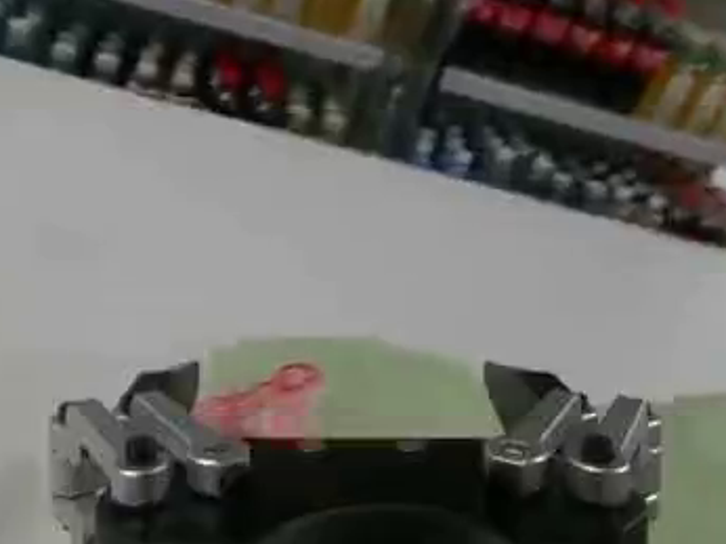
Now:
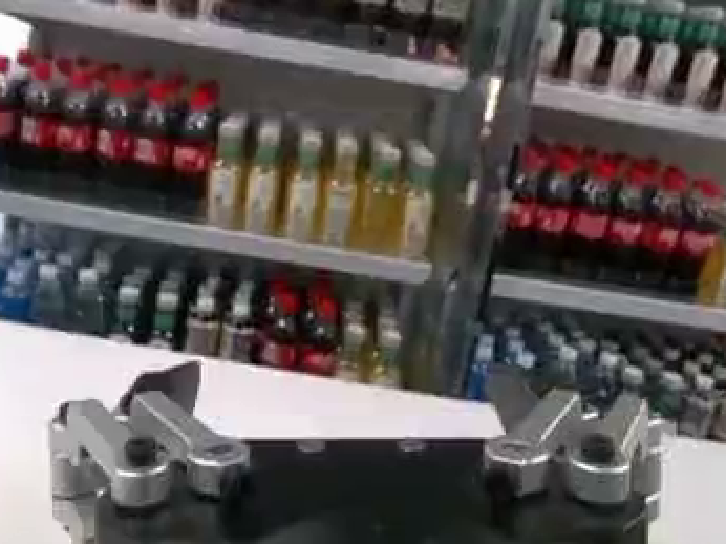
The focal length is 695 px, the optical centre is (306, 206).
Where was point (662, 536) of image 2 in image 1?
[576, 301]
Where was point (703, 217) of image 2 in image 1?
[660, 34]
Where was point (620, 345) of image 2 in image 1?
[554, 153]
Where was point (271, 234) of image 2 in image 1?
[220, 0]
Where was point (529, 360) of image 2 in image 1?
[467, 157]
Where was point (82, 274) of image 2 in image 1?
[13, 24]
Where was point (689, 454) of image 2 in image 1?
[610, 239]
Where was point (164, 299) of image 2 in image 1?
[102, 59]
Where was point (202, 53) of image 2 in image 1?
out of view
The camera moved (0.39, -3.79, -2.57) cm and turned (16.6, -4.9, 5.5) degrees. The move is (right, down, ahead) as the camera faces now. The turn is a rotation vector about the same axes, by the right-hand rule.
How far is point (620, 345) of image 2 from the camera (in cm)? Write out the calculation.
Match in image 1: (554, 153)
Lens distortion: small
Corrected for the turn = (554, 153) rotated by (-16.6, 4.9, -5.5) degrees = (631, 330)
Shift in y = 330 − 345 = -15 px
Pixels from centre = 330 − 206 = 124 px
Depth = (focal length × move down − pixels from centre × move ahead) ÷ shift = (695 × (-3.79) − 124 × (-2.57)) ÷ (-15) = (-2634.05 − (-318.68)) ÷ (-15) = -2315.37 ÷ (-15) = 154.4 cm
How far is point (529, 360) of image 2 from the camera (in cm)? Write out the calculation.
Match in image 1: (467, 157)
Lens distortion: small
Corrected for the turn = (467, 157) rotated by (-16.6, 4.9, -5.5) degrees = (539, 343)
Shift in y = 343 − 360 = -17 px
Pixels from centre = 343 − 206 = 137 px
Depth = (focal length × move down − pixels from centre × move ahead) ÷ shift = (695 × (-3.79) − 137 × (-2.57)) ÷ (-17) = (-2634.05 − (-352.09)) ÷ (-17) = -2281.96 ÷ (-17) = 134.2 cm
